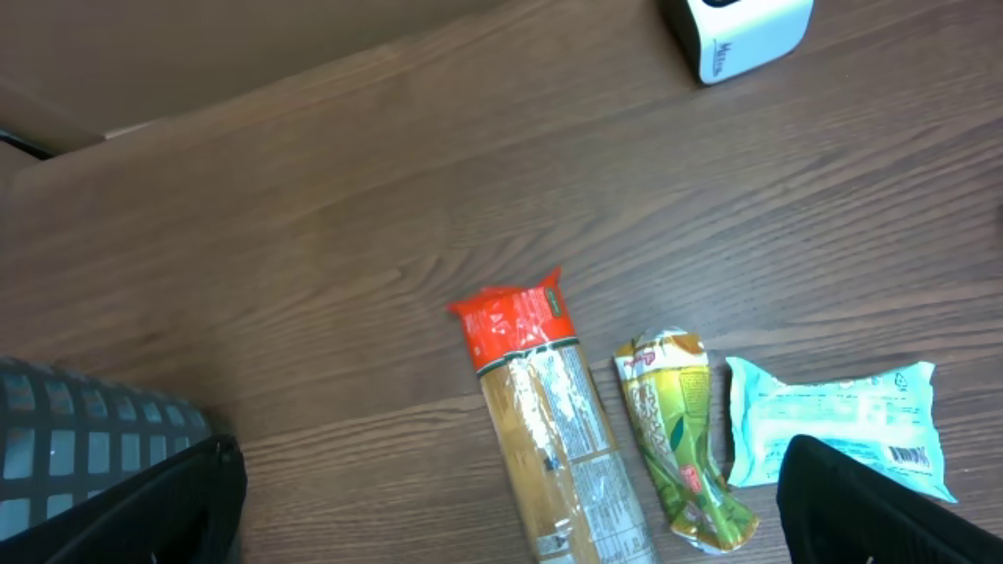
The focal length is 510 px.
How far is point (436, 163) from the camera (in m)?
0.484
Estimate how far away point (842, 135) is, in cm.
40.5
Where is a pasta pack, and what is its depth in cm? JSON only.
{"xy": [547, 439], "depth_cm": 35.1}
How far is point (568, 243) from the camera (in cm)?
43.1
